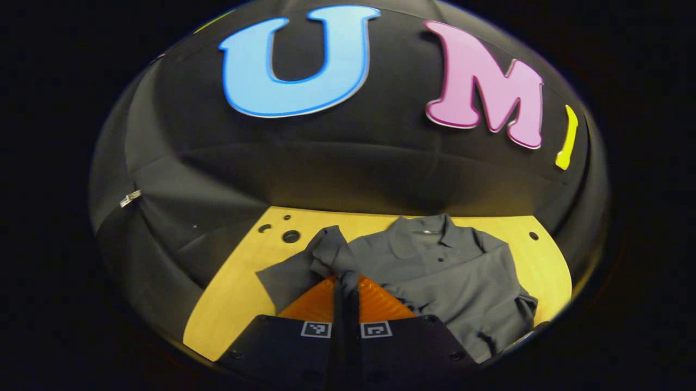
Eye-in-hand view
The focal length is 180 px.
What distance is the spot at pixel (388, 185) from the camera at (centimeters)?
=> roughly 41.5 cm
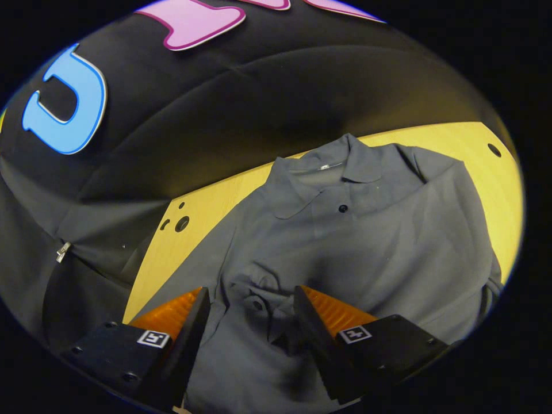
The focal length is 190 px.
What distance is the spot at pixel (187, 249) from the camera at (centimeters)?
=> roughly 36.0 cm
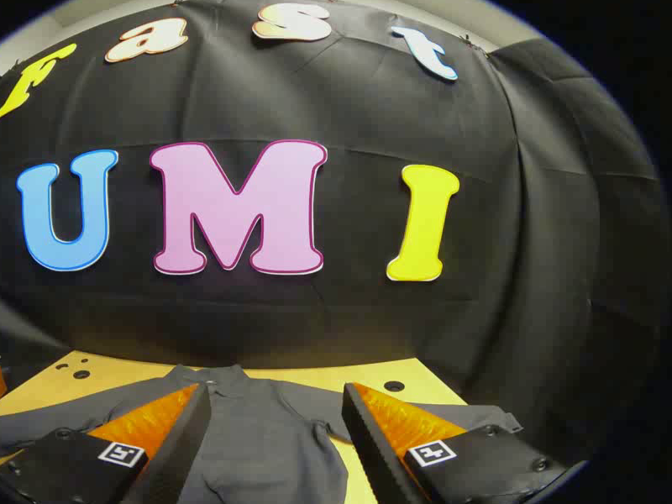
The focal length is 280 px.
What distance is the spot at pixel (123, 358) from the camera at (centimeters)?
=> roughly 53.0 cm
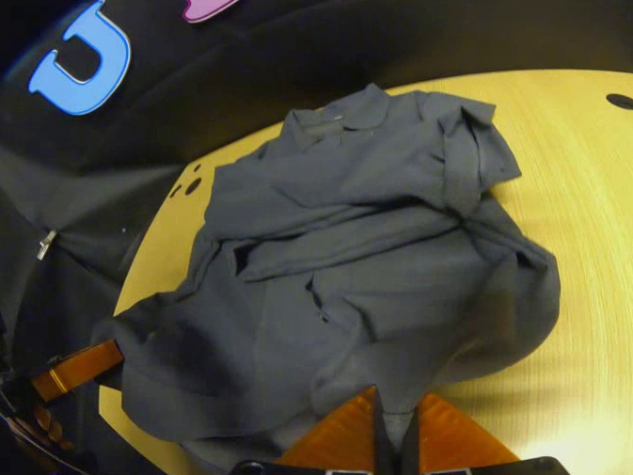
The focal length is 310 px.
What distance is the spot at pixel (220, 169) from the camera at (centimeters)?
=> roughly 48.8 cm
